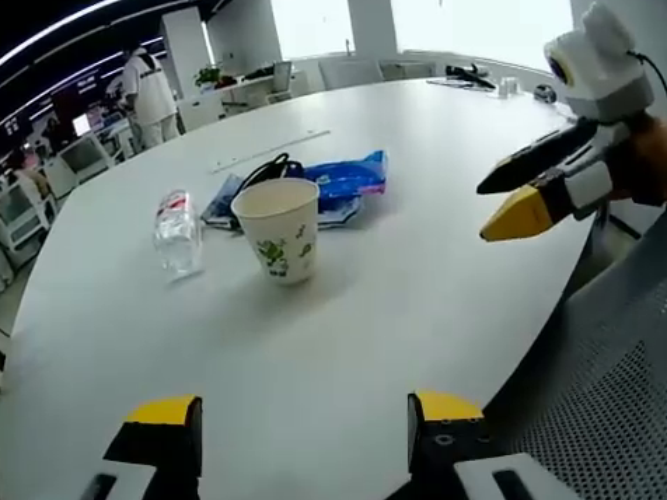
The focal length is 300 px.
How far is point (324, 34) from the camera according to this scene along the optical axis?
3213 mm

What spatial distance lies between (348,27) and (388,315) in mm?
3840

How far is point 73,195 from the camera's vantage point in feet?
2.259

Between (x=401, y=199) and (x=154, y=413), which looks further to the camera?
(x=401, y=199)

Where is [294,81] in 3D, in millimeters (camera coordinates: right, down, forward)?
(-416, -2036, 3138)

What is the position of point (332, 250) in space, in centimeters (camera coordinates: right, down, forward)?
(-0.1, 0.0, 30.5)

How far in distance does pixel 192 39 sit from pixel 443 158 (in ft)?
20.400

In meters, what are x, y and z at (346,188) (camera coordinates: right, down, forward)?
(0.017, -0.074, 0.352)

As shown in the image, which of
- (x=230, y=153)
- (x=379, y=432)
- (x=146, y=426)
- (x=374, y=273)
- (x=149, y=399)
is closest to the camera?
(x=146, y=426)

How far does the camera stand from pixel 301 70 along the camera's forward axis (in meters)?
3.228

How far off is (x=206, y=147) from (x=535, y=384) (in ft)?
2.675

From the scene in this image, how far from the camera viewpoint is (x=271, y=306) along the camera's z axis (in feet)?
0.825

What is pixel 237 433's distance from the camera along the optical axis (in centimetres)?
16.2

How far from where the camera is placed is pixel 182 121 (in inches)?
104.89

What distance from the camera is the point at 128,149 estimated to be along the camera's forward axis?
7.519 feet

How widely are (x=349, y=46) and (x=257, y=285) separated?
367.8cm

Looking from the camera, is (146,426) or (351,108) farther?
(351,108)

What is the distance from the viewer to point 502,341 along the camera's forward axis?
0.199 meters

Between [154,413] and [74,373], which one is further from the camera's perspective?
[74,373]

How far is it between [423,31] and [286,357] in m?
3.077

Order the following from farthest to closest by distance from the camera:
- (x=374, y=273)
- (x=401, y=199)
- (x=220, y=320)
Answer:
(x=401, y=199)
(x=374, y=273)
(x=220, y=320)

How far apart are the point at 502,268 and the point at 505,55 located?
252.9cm

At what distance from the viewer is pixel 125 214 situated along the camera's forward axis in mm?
459
